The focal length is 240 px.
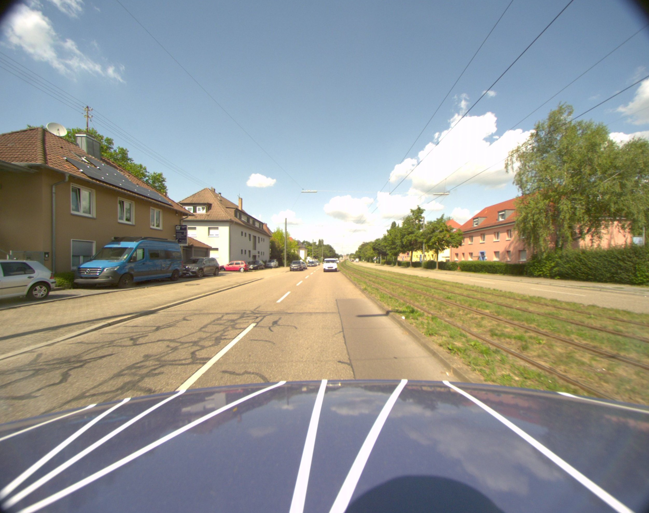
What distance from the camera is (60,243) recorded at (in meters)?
11.6

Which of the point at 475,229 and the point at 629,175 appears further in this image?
the point at 475,229

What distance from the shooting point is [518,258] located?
98.3 feet

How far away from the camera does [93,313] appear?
24.4 ft

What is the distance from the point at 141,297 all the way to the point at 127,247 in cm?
386

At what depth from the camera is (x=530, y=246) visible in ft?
77.4

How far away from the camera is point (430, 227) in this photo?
40.8m

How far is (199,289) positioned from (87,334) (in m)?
8.12

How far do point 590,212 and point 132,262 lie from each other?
32461 millimetres

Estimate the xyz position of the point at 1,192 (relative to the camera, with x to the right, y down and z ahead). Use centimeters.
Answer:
(-1477, -293, 1089)

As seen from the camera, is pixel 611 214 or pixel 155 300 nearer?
pixel 155 300

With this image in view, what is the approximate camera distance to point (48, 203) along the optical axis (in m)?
11.1

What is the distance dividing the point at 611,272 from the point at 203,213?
40.1m

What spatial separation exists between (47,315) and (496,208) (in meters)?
51.0

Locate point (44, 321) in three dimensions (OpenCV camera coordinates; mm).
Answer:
(-7628, 1774, 6392)

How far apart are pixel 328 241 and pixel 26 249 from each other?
69926mm

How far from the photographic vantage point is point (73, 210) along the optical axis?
12.5 metres

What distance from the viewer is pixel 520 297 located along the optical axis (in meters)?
12.3

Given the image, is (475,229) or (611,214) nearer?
(611,214)

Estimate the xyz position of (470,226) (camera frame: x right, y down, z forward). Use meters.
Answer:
(26.72, -5.48, 43.15)

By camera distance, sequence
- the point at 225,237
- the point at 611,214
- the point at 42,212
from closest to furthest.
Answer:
the point at 42,212 < the point at 611,214 < the point at 225,237

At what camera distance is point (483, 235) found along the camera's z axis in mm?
36875

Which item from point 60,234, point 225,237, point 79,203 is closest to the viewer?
point 60,234
